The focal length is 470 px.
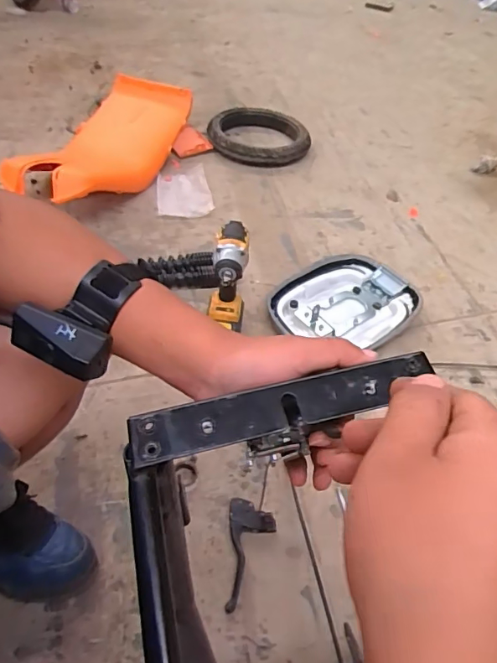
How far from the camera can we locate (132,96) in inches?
58.56

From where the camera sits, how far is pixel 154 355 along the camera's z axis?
0.361 meters

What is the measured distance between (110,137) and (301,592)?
4.601 feet

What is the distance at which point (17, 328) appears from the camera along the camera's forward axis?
0.335 m

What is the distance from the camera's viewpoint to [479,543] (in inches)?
6.11

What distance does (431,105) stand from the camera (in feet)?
6.928

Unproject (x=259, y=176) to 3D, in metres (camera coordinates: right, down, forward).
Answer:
(0.035, -0.501, 1.496)

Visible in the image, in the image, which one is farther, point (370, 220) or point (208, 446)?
point (370, 220)

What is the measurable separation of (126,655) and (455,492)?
0.645m

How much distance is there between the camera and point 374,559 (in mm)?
166

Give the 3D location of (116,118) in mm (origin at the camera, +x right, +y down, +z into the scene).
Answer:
(-432, -696, 1517)

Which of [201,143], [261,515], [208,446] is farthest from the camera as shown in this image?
[201,143]

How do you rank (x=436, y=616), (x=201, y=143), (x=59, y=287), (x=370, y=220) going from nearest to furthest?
(x=436, y=616)
(x=59, y=287)
(x=370, y=220)
(x=201, y=143)

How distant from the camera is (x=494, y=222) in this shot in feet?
4.899

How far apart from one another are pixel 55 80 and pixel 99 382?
61.30 inches

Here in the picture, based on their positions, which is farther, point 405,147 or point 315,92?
point 315,92

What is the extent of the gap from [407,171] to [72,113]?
1.213 m

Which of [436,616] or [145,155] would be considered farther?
[145,155]

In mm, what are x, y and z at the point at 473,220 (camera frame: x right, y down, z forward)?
(724, -359, 1480)

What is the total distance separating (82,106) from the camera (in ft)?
5.522

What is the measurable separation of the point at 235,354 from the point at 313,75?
2.221m

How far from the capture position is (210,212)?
1.325 metres

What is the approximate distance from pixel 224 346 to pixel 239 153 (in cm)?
133.8
